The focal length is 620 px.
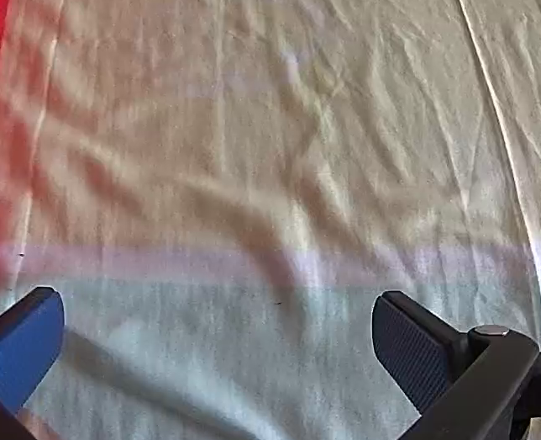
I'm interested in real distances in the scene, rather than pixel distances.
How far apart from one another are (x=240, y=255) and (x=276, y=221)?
0.066 feet

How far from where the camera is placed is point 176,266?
245 millimetres

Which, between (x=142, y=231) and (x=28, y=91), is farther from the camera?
(x=28, y=91)

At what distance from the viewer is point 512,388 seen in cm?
7.9

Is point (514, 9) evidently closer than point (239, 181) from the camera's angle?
No

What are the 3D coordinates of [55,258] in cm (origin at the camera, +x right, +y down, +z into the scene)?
(-8.6, 1.7, 24.5)

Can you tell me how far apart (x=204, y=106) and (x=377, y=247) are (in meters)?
0.10

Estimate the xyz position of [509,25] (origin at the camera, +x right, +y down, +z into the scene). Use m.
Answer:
(0.124, -0.096, 0.294)

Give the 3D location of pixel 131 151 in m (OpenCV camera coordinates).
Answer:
(-0.060, -0.029, 0.265)

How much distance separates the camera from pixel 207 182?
0.26 m

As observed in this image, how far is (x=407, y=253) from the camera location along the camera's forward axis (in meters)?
0.25

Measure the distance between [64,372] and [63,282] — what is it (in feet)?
0.12

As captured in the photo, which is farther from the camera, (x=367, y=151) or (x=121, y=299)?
(x=367, y=151)

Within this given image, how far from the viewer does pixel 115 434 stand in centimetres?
21.9

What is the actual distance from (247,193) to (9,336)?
0.534 ft

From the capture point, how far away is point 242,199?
0.840ft

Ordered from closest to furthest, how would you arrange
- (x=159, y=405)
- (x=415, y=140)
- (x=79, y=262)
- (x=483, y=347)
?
(x=483, y=347), (x=159, y=405), (x=79, y=262), (x=415, y=140)

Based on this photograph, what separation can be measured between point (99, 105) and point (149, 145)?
0.03 m

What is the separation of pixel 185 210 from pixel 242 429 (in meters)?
0.09

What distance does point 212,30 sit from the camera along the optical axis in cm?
29.1

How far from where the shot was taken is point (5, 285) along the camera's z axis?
23.7 centimetres

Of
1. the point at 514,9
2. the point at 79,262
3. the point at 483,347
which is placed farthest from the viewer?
the point at 514,9

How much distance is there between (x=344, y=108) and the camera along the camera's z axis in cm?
27.3
